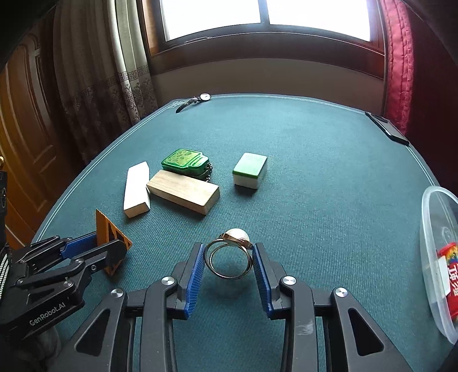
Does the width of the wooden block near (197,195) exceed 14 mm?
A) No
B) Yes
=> B) Yes
